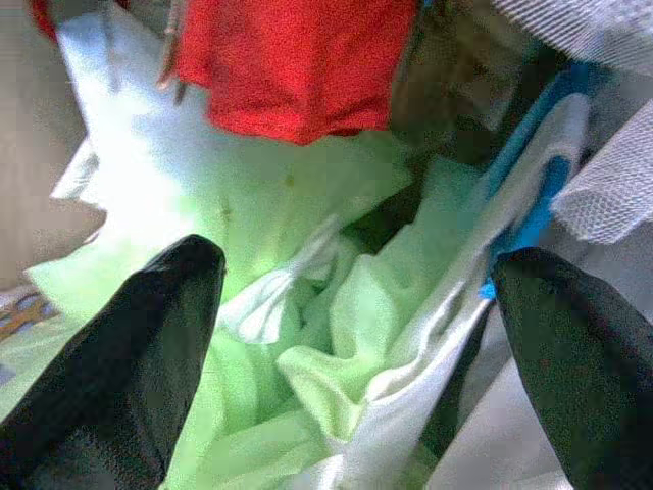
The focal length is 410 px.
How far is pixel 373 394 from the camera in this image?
0.168 m

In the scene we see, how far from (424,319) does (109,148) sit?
18.3cm

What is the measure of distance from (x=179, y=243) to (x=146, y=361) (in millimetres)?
35

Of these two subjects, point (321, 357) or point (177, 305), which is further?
point (321, 357)

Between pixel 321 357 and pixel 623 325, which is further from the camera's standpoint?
pixel 321 357

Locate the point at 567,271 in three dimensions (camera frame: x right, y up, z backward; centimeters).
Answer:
(4.6, -0.6, -7.9)

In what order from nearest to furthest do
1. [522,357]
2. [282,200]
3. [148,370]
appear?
[148,370] < [522,357] < [282,200]

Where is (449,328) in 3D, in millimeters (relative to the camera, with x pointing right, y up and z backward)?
(53, -38, -177)

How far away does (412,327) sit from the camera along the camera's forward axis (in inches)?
7.17

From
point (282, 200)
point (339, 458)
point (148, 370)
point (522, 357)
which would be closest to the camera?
point (148, 370)

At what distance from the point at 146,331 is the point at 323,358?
0.133 metres

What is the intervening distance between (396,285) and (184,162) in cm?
13.7

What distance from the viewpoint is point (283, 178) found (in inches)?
11.67

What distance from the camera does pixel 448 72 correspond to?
0.335m

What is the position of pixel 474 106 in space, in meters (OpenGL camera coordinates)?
(0.124, 0.111, -0.344)

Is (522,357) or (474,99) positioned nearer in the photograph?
(522,357)

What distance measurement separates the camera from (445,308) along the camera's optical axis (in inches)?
7.05

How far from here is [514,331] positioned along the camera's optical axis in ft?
0.307

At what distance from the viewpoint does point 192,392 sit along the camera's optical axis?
0.084 meters

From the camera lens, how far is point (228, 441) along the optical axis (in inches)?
11.87

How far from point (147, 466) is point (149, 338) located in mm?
21

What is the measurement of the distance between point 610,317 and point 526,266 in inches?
0.87

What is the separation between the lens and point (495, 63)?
314 mm
